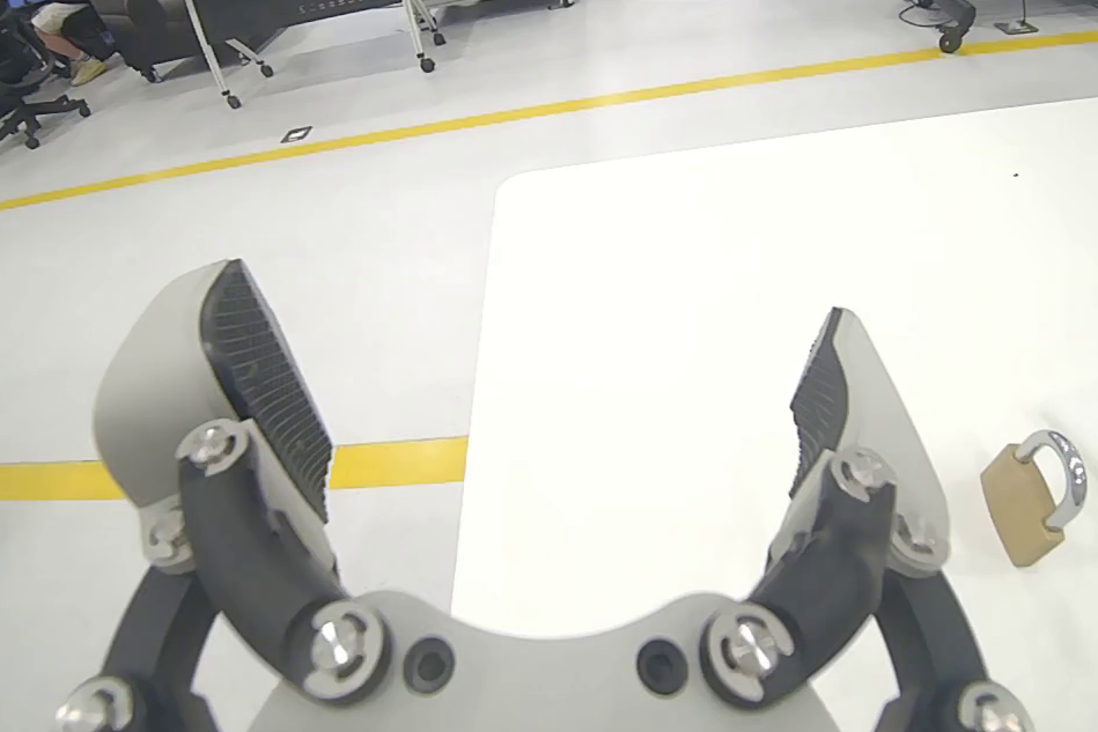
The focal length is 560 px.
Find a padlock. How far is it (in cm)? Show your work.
Pixel: (1028, 507)
Opposite edges: (1014, 444), (1061, 541)
Apparent size = sqrt((1061 - 1014)**2 + (541 - 444)**2) = 108 px
True size ~ 4.2 cm
Depth = focal length * true size / apparent size = 560 * 4.2 / 108 = 21.8 cm
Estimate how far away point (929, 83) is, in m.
1.822
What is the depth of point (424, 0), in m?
3.072
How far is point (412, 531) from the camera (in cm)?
104.2
